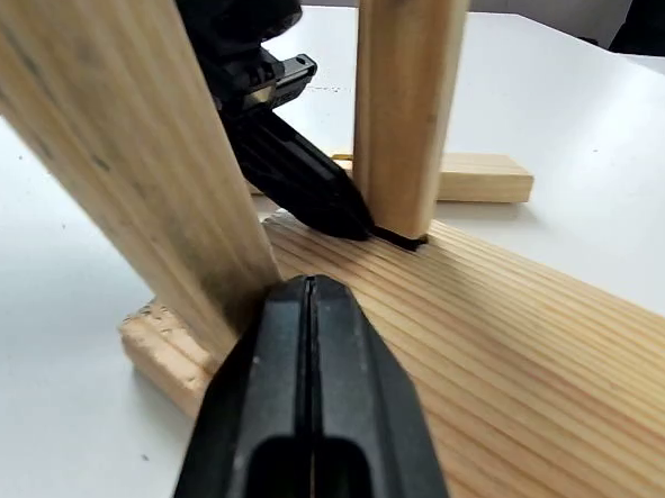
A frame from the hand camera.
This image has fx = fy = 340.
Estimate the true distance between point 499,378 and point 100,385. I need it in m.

Around 0.146 m.

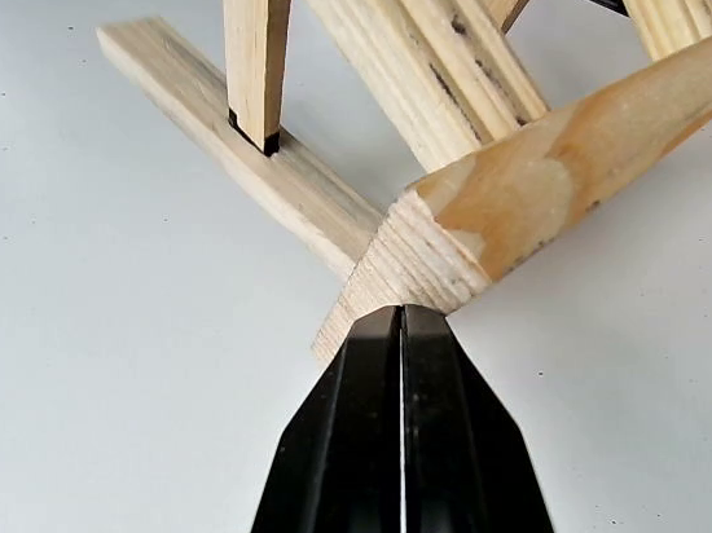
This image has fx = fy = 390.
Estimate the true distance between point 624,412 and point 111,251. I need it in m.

Around 0.274 m.

